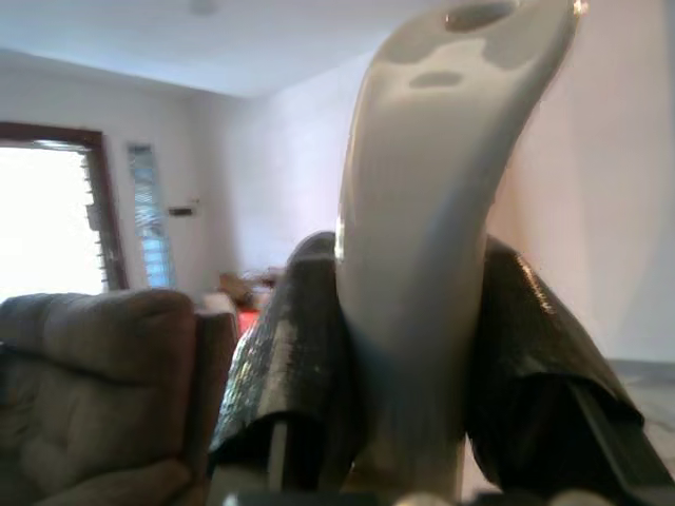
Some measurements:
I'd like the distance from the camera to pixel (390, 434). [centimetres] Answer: Around 6.7 cm.
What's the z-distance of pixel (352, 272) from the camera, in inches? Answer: Pixel (352, 272) sits about 2.4 in away.
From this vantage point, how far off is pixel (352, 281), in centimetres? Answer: Close to 6.1 cm.
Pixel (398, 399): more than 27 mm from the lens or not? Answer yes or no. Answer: yes
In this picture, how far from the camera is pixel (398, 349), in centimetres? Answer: That's 6.1 cm.
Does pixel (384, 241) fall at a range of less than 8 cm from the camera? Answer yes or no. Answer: yes
